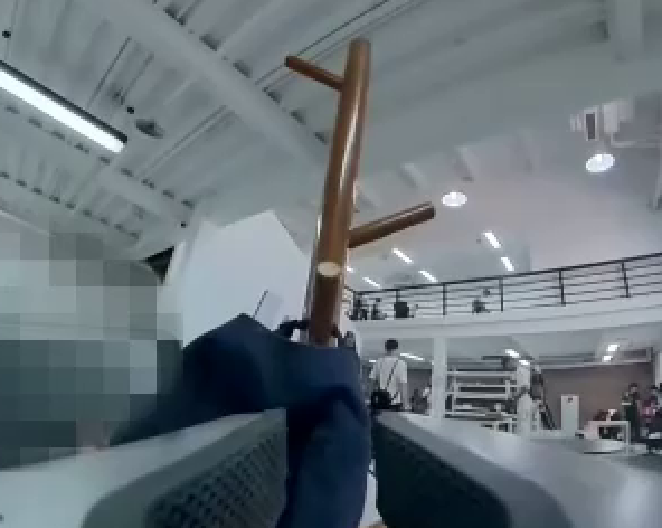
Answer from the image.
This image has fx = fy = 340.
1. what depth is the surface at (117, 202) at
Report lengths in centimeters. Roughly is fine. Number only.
373
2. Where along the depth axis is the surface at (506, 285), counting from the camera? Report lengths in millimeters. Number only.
6627
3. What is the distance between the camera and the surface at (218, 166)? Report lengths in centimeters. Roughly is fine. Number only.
285
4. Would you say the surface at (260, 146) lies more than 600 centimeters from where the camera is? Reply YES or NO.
NO
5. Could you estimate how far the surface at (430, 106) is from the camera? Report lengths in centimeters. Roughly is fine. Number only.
185
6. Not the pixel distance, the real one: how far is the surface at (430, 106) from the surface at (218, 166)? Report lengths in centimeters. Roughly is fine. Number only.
188
